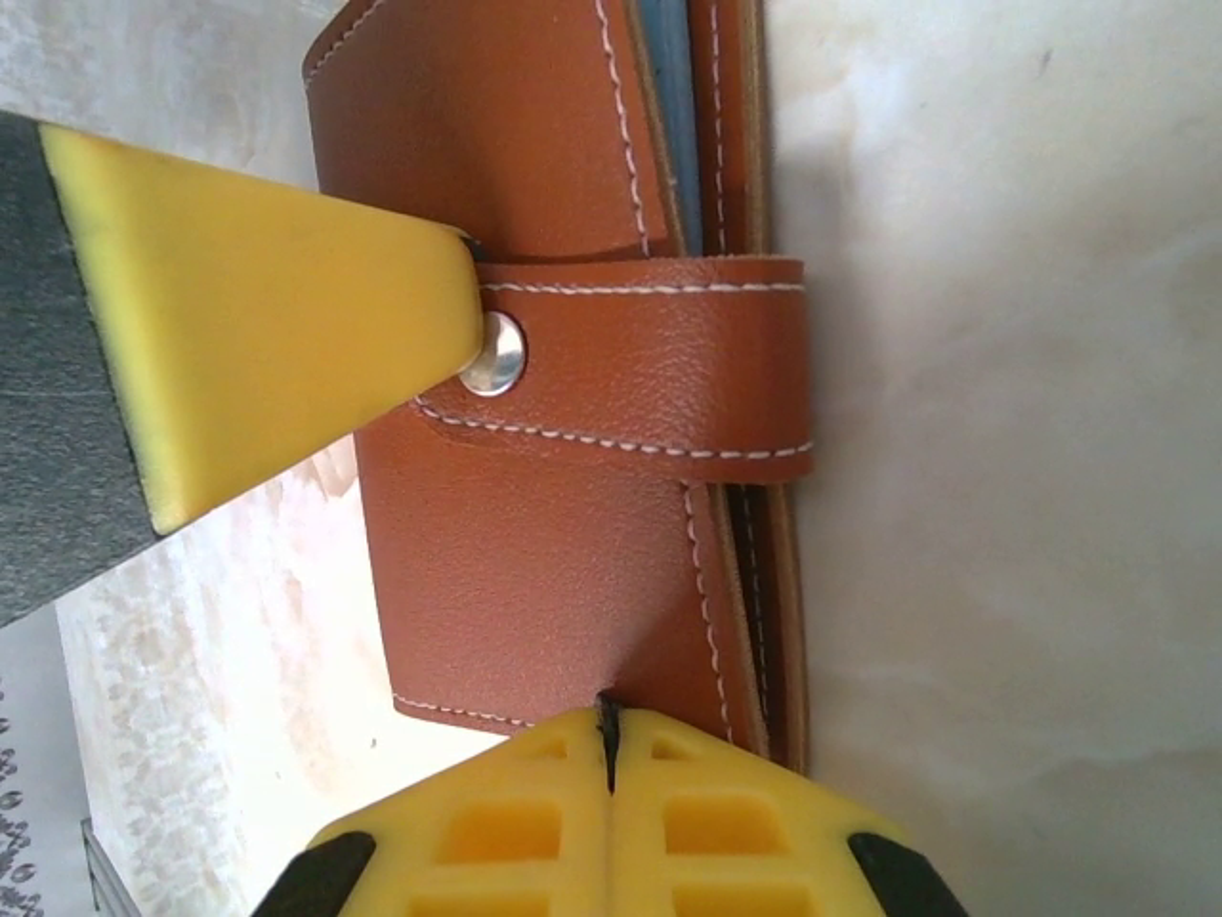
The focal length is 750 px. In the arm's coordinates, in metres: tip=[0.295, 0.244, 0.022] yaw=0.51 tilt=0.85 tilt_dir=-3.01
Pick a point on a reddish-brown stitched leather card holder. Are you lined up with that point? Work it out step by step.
Reddish-brown stitched leather card holder: at (573, 554)
Where the gripper would land if lowered vertically: (686, 714)
Error right in the image: about -0.006 m
Error up in the image: about 0.024 m
Image right, in the arm's axes = (cos(yaw), sin(yaw)) = (cos(0.51), sin(0.51)) = (0.873, 0.488)
Image up, in the arm's axes = (-sin(yaw), cos(yaw)) = (-0.488, 0.873)
Move = error right * image right + error up * image up = -0.006 * (0.873, 0.488) + 0.024 * (-0.488, 0.873) = (-0.017, 0.018) m
New position = tip + move = (0.295, 0.244) + (-0.017, 0.018) = (0.278, 0.262) m
Length of the move = sqrt((-0.017)^2 + 0.018^2) = 0.025 m
Lined up (within 0.02 m)? 0.025 >= 0.02, so no
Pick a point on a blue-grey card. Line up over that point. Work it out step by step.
Blue-grey card: at (669, 96)
Where the gripper would land if lowered vertically: (686, 714)
Error right in the image: about 0.005 m (measured parallel to the ground, though from here the point appears left of the landing spot)
Error up in the image: about 0.075 m
Image right, in the arm's axes = (cos(yaw), sin(yaw)) = (cos(0.51), sin(0.51)) = (0.873, 0.488)
Image up, in the arm's axes = (-sin(yaw), cos(yaw)) = (-0.488, 0.873)
Move = error right * image right + error up * image up = 0.005 * (0.873, 0.488) + 0.075 * (-0.488, 0.873) = (-0.032, 0.068) m
New position = tip + move = (0.295, 0.244) + (-0.032, 0.068) = (0.263, 0.312) m
Length of the move = sqrt((-0.032)^2 + 0.068^2) = 0.075 m
Lined up before the move (within 0.02 m)? 0.075 >= 0.02, so no
